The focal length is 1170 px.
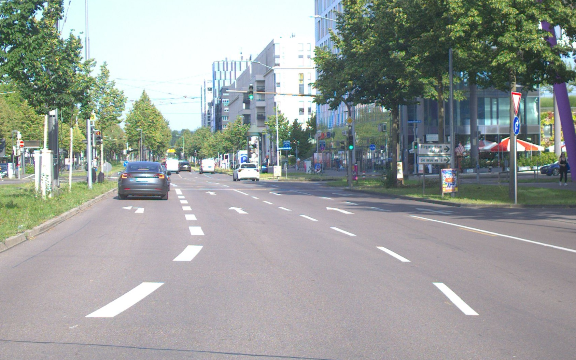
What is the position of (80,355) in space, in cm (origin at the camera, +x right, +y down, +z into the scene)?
(-149, 125, 837)

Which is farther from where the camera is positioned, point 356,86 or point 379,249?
point 356,86

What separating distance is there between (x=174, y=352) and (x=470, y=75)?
42.0 metres

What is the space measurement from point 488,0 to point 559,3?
8.22 feet

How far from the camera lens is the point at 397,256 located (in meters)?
17.2

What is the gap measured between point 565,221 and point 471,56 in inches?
782

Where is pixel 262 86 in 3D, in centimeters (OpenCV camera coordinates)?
(-146, -523, 6596)

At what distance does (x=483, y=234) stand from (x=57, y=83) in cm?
1713

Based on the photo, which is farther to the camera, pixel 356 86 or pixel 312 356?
pixel 356 86

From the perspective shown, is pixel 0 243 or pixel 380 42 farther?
pixel 380 42

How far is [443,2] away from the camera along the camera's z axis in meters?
39.3

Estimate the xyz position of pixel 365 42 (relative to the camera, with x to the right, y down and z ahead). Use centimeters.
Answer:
(329, -583, 4981)

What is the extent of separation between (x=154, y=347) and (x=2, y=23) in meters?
15.8

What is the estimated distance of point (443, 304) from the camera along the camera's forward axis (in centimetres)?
1160

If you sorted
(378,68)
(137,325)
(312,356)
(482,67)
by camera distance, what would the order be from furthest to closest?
(378,68) → (482,67) → (137,325) → (312,356)

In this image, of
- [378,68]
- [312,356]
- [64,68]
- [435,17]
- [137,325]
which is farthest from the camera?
[378,68]

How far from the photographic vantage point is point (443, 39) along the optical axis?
133 ft

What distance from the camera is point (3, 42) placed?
2368 cm

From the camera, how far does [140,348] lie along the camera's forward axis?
8.73 meters

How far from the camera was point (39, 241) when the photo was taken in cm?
1901

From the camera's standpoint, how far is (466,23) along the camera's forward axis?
37313 mm

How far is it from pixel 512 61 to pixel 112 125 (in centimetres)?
3503

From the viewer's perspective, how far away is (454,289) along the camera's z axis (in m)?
13.0
